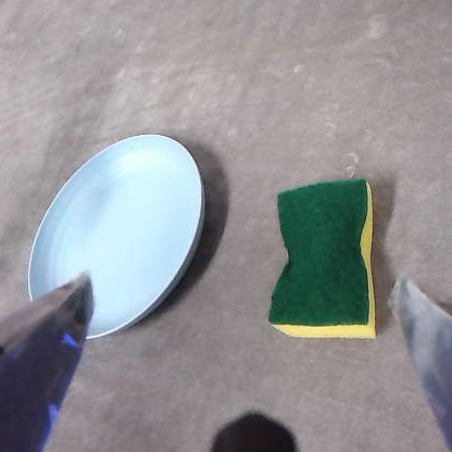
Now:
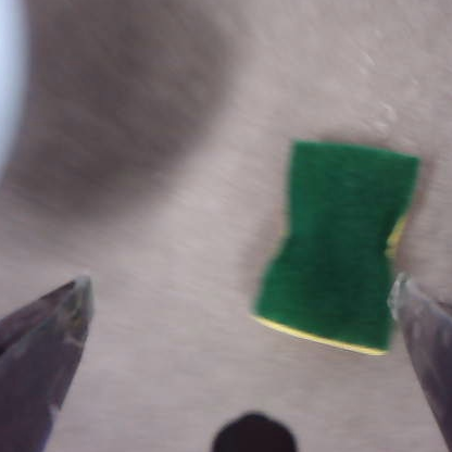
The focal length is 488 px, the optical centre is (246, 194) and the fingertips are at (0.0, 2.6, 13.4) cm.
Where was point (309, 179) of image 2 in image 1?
[290, 216]
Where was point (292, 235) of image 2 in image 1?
[288, 259]
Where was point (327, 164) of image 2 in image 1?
[301, 201]
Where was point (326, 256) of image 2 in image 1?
[311, 266]
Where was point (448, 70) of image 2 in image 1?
[390, 115]
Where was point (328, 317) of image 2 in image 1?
[319, 308]
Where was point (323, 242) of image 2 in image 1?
[307, 256]
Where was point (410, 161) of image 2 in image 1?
[359, 182]
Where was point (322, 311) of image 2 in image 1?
[313, 305]
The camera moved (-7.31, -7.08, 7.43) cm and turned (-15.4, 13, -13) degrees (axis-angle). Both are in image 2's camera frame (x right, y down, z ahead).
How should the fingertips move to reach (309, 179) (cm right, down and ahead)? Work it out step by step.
Same point in image 1: (290, 216)
Lens distortion: small
Without the rotation = (290, 216) rotated by (15.4, -13, 13) degrees = (188, 80)
Disparity in x = 188 - 309 = -121 px
Pixels from centre = 188 - 246 = -58 px
Depth = (focal length * move right - pixels from centre * move ahead) / disparity = (488 * (-7.31) - (-58) * 7.43) / (-121) = (-3567.28 - (-430.94)) / (-121) = -3136.34 / (-121) = 25.9 cm
Right of the camera = (x - centre x) * depth / focal length = (309 - 246) * 25.9 / 488 = 3.3 cm
Down from the camera = (y - centre y) * depth / focal length = (179 - 194) * 25.9 / 488 = -0.8 cm
From the fingertips = (right, down, depth) - fingertips = (3.3, -0.8, 25.9) - (0.0, 2.6, 13.4) = (3.3, -3.4, 12.5) cm
Would closing now pinch that exact spot? no
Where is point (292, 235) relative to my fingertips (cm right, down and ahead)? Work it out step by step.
Same point in image 1: (288, 259)
Lens distortion: small
Without the rotation = (288, 259) rotated by (15.4, -13, 13) degrees = (176, 123)
Disparity in x = 176 - 292 = -116 px
Pixels from centre = 176 - 246 = -70 px
Depth = (focal length * move right - pixels from centre * move ahead) / disparity = (488 * (-7.31) - (-70) * 7.43) / (-116) = (-3567.28 - (-520.1)) / (-116) = -3047.18 / (-116) = 26.3 cm
Right of the camera = (x - centre x) * depth / focal length = (292 - 246) * 26.3 / 488 = 2.5 cm
Down from the camera = (y - centre y) * depth / focal length = (235 - 194) * 26.3 / 488 = 2.2 cm
From the fingertips = (right, down, depth) - fingertips = (2.5, 2.2, 26.3) - (0.0, 2.6, 13.4) = (2.5, -0.4, 12.9) cm
Would closing now pinch that exact spot? no
